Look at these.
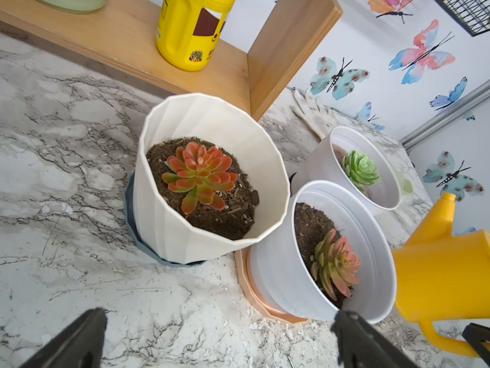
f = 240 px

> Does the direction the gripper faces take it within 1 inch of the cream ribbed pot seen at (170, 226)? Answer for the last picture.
No.
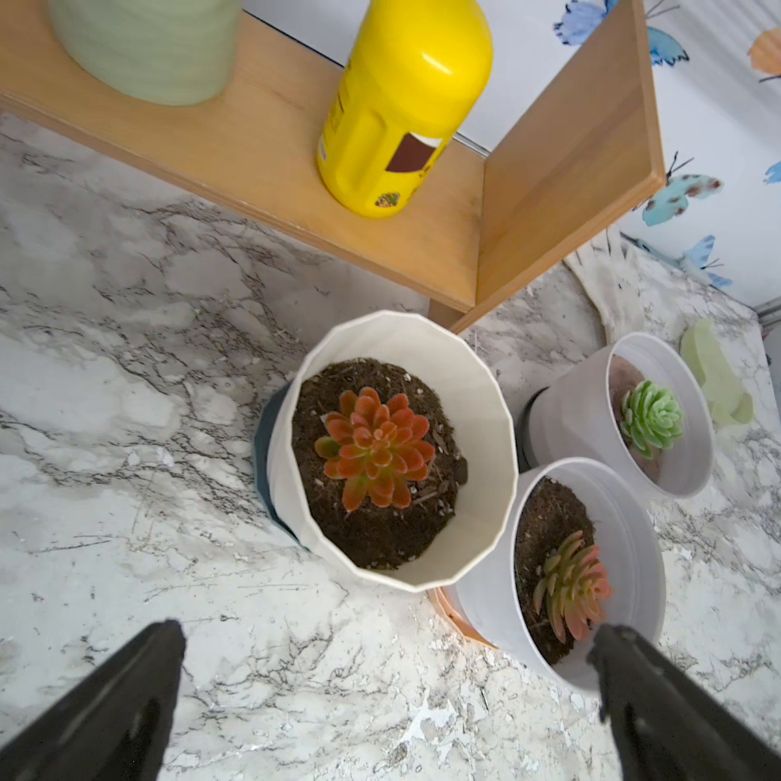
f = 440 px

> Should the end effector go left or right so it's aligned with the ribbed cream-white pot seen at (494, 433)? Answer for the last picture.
right
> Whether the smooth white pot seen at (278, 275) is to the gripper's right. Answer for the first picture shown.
Yes.
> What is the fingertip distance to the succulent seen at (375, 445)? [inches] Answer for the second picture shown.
5.7
